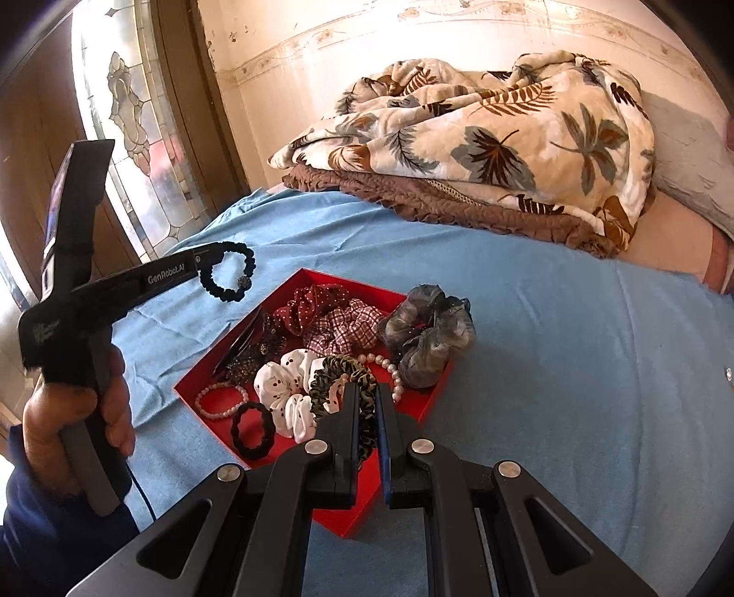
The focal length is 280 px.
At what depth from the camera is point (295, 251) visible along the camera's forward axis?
0.481 m

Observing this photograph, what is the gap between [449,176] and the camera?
0.425 m

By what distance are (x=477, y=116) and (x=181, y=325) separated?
0.608 m

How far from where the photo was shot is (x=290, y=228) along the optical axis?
55.4 cm

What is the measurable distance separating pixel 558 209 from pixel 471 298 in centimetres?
25.9

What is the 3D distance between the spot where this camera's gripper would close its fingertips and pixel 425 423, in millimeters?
133

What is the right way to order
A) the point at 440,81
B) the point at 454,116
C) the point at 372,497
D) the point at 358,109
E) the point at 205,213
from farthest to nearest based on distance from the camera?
1. the point at 205,213
2. the point at 358,109
3. the point at 440,81
4. the point at 454,116
5. the point at 372,497

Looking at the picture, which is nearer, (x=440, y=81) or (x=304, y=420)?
(x=304, y=420)

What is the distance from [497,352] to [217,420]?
30.5 cm

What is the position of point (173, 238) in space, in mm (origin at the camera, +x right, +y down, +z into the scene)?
(-741, -311, 898)

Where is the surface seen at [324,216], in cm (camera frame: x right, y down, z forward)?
(-7.8, -20.9, 55.7)

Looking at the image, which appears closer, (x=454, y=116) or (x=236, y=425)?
(x=236, y=425)

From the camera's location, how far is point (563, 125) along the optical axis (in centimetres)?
27.8

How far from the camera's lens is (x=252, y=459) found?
0.216 m

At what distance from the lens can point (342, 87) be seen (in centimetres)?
69.9

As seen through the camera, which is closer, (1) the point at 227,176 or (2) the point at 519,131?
(2) the point at 519,131

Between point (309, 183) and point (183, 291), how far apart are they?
422 mm

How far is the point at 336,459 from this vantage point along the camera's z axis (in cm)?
7.7

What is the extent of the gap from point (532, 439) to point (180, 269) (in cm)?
29.7

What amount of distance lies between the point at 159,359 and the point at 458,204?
55.5 centimetres

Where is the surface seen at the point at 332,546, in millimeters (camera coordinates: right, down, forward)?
(-22, 174, 162)

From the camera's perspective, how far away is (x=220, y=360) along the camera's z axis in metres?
0.269

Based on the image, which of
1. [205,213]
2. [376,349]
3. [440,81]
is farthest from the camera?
[205,213]

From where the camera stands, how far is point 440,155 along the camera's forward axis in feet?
1.340

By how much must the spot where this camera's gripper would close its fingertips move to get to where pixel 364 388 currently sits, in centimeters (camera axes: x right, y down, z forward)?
(0.0, -0.5, -0.8)

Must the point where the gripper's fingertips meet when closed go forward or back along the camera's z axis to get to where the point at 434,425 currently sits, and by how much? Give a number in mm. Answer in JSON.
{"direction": "forward", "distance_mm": 103}

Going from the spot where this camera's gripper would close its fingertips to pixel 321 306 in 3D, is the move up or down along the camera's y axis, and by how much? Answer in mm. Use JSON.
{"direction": "up", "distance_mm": 48}
